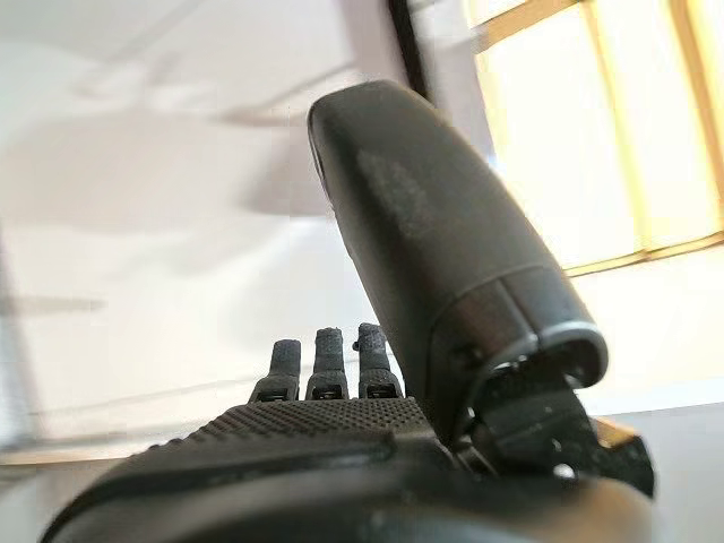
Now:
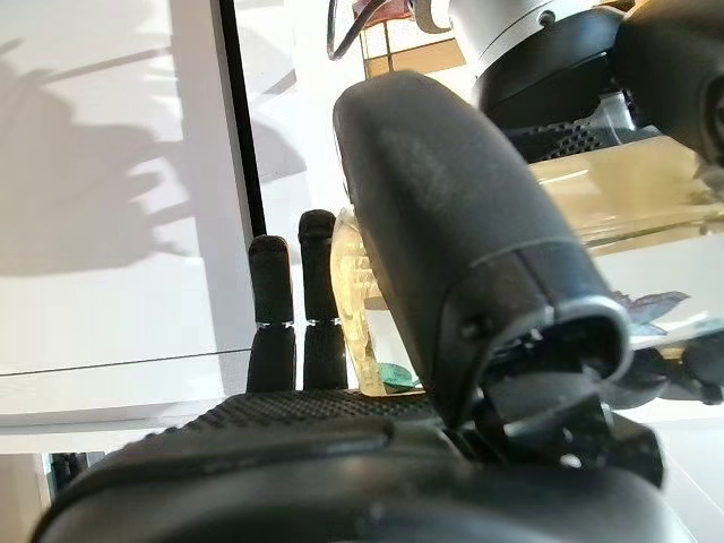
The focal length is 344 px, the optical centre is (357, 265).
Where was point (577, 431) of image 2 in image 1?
on the gripper
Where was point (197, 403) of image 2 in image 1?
hidden
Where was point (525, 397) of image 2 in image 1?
on the gripper
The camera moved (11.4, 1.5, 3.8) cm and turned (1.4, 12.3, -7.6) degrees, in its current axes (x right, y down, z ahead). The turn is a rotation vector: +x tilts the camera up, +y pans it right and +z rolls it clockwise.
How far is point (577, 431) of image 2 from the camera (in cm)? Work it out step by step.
Same point in image 1: it moves with the camera, so can't triangulate
Estimated depth ≈ 5.2 cm
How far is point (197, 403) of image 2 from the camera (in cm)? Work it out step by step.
Same point in image 1: hidden, so can't triangulate
Estimated depth ≈ 28.8 cm
